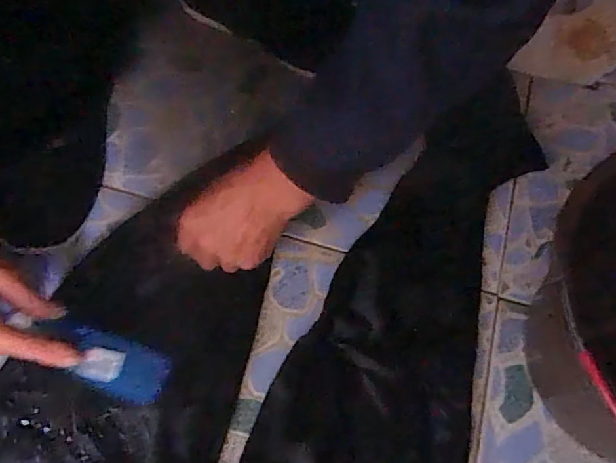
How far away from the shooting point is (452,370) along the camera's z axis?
0.469 metres

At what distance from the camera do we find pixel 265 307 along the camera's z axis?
490mm

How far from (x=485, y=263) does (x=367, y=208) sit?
0.437 ft

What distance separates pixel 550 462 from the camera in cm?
43.5

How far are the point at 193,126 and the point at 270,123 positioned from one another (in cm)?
8.7

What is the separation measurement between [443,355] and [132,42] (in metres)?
0.468

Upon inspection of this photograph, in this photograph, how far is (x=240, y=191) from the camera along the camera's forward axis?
39.9 cm

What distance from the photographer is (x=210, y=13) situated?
0.590 metres

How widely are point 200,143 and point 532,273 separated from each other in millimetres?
377

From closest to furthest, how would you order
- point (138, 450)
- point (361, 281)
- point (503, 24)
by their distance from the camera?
point (138, 450)
point (361, 281)
point (503, 24)

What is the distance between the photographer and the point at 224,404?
45.6cm

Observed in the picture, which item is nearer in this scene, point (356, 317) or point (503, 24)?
point (356, 317)

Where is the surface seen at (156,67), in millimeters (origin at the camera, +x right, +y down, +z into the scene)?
(-172, -185, 577)

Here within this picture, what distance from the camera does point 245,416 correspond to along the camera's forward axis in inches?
17.69

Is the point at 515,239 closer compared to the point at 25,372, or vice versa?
the point at 25,372

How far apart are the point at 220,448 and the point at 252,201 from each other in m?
0.216

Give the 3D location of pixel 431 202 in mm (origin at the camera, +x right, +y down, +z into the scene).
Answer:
(131, -30, 535)

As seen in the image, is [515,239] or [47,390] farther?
[515,239]

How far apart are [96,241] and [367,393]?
30.3 centimetres

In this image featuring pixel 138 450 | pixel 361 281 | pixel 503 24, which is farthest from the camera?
pixel 503 24

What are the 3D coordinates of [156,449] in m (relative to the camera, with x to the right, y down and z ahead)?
(-0.130, 0.188, 0.440)

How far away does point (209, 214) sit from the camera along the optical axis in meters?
0.413

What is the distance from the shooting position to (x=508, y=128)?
1.843ft
